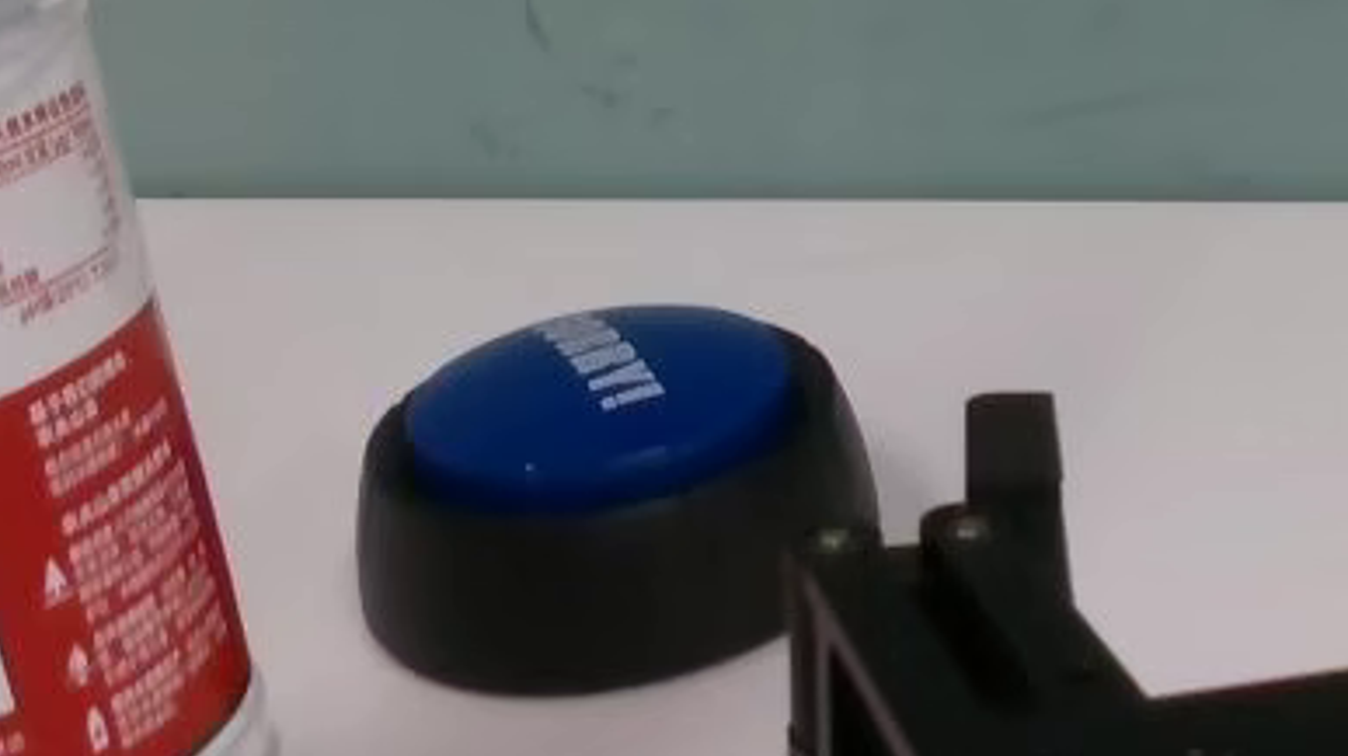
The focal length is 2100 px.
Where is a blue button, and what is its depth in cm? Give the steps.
Pixel: (611, 405)
Endpoints: (412, 444), (789, 374)
Size in the image = √((789 − 412)² + (444 − 374)²) = 383 px
Physical size ≈ 6.2 cm
Distance from the camera = focal length × physical size ÷ size in the image = 2100 × 6.2 ÷ 383 = 34.0 cm
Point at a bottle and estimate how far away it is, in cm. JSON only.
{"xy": [36, 736], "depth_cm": 23.6}
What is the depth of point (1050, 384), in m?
0.42
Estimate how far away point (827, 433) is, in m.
0.35
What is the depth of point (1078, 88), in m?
0.51
